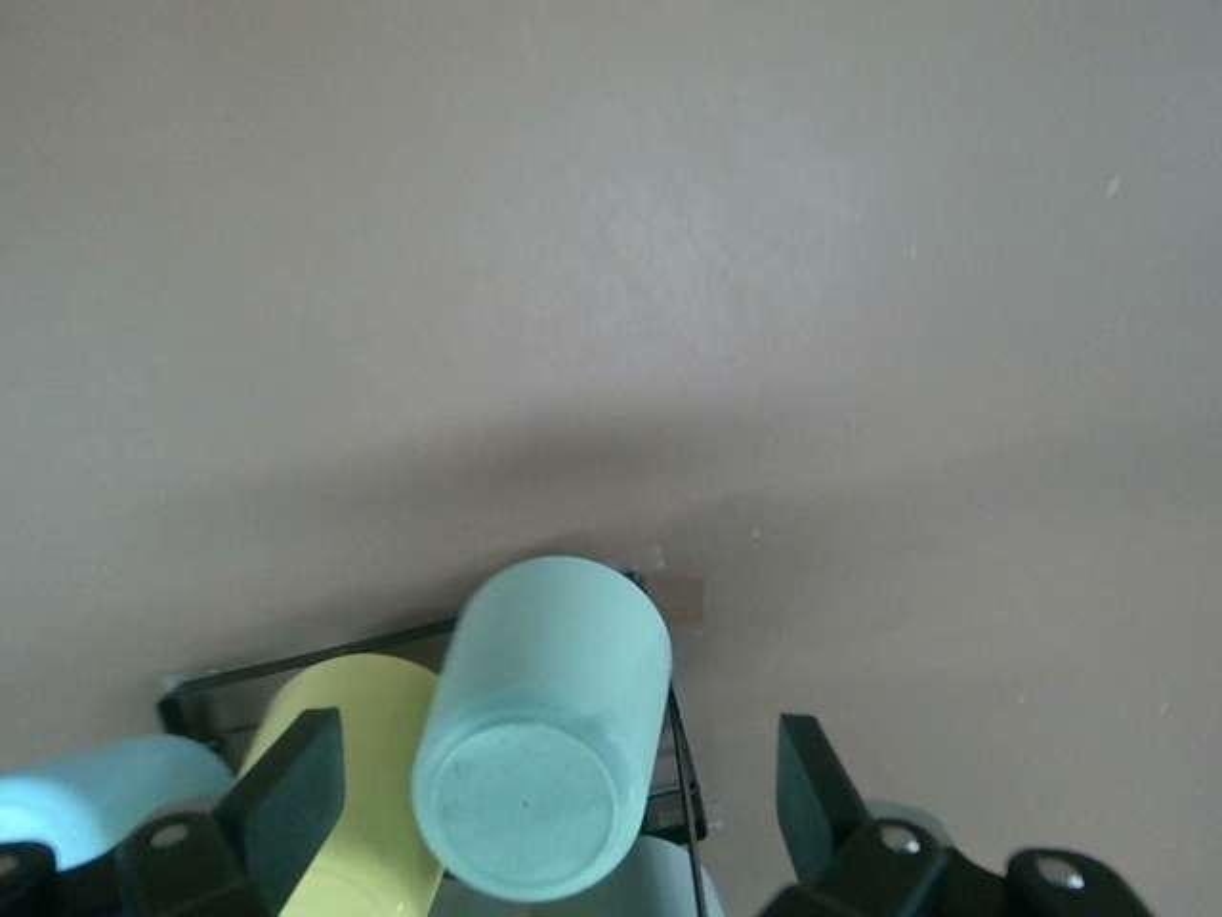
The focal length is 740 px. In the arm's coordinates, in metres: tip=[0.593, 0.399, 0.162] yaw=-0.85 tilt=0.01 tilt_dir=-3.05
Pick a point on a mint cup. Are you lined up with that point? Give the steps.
Mint cup: pixel (545, 755)
Where the gripper would land: (573, 680)
Gap right in the image ~ -0.007 m
Gap up in the image ~ -0.015 m
Image right, in the arm's axes = (cos(yaw), sin(yaw)) = (cos(-0.85), sin(-0.85)) = (0.660, -0.751)
Image up, in the arm's axes = (-sin(yaw), cos(yaw)) = (0.751, 0.660)
Move = gap right * image right + gap up * image up = -0.007 * (0.660, -0.751) + (-0.015) * (0.751, 0.660) = (-0.016, -0.005) m
Target = tip + move = (0.593, 0.399) + (-0.016, -0.005) = (0.577, 0.394) m
Length of the move = sqrt((-0.016)**2 + (-0.005)**2) = 0.017 m
Lined up (within 0.02 m)? 0.017 < 0.02, so yes
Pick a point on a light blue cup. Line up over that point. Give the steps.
Light blue cup: pixel (96, 793)
Where the gripper would land: (573, 680)
Gap right in the image ~ -0.137 m
Gap up in the image ~ -0.039 m
Image right, in the arm's axes = (cos(yaw), sin(yaw)) = (cos(-0.85), sin(-0.85)) = (0.660, -0.751)
Image up, in the arm's axes = (-sin(yaw), cos(yaw)) = (0.751, 0.660)
Move = gap right * image right + gap up * image up = -0.137 * (0.660, -0.751) + (-0.039) * (0.751, 0.660) = (-0.120, 0.077) m
Target = tip + move = (0.593, 0.399) + (-0.120, 0.077) = (0.473, 0.476) m
Length of the move = sqrt((-0.120)**2 + 0.077**2) = 0.143 m
Already lined up (within 0.02 m)? 0.143 >= 0.02, so no
